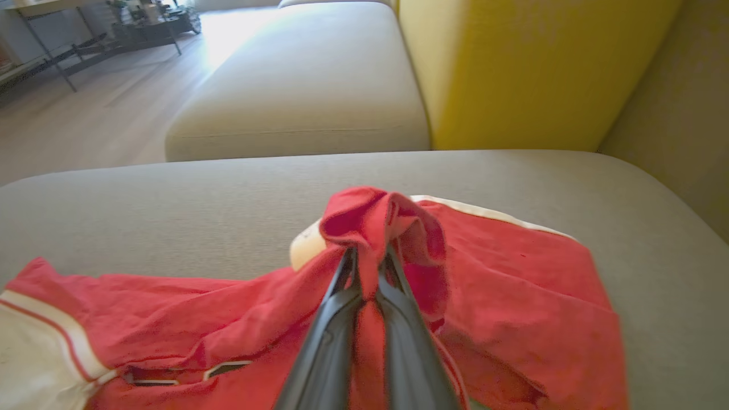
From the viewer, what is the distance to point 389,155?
0.409m

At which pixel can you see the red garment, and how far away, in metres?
(512, 285), 0.188 metres

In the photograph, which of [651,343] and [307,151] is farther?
[307,151]

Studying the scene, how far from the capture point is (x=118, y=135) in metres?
1.283

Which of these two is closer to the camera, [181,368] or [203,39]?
[181,368]

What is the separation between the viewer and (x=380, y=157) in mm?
407

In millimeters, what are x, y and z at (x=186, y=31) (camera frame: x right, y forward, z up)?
(-1551, 2362, 1714)

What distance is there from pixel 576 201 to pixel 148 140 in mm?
1565

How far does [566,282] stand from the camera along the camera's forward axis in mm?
213

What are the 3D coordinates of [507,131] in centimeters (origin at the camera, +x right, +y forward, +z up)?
(25.8, 50.7, 17.6)

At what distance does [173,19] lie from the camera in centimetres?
226.1

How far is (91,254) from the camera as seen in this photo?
0.954ft

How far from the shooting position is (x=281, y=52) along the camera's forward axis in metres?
0.774

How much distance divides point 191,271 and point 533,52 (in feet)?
1.779

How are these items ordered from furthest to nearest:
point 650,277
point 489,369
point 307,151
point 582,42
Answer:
point 307,151
point 582,42
point 650,277
point 489,369

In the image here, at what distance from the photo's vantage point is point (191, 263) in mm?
276

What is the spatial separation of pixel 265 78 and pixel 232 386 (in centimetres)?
66.8

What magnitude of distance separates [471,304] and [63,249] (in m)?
0.424

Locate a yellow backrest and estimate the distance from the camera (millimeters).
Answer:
(530, 68), 430 millimeters
